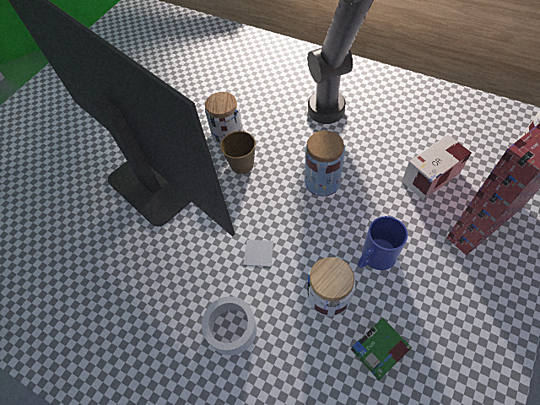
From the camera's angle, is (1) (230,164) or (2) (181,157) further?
(1) (230,164)

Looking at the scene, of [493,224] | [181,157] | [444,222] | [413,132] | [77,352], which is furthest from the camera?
[413,132]

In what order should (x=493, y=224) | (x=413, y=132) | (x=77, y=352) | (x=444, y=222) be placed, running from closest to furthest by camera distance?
1. (x=493, y=224)
2. (x=77, y=352)
3. (x=444, y=222)
4. (x=413, y=132)

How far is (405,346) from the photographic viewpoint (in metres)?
0.743

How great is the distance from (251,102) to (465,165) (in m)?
0.581

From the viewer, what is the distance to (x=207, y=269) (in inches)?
34.68

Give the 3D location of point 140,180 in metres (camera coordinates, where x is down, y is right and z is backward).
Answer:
(-0.054, -0.315, -0.979)

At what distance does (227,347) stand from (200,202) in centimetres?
28.3

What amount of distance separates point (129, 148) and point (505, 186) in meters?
0.708

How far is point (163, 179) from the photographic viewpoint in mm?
1004

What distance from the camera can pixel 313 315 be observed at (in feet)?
2.671

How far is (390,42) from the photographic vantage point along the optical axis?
126.6 cm

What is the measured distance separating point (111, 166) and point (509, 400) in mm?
1003

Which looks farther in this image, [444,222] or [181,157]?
[444,222]

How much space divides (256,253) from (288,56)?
0.654m

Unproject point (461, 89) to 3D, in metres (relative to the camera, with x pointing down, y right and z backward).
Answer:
(-0.312, 0.526, -1.109)

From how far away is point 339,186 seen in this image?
96.1 centimetres

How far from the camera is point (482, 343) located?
0.764m

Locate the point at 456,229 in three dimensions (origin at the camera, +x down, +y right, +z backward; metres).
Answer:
(0.057, 0.387, -0.835)

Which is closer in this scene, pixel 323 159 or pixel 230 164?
pixel 323 159

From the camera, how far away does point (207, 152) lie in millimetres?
587

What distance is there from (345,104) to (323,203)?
297 millimetres

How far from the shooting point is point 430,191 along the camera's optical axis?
0.915 m
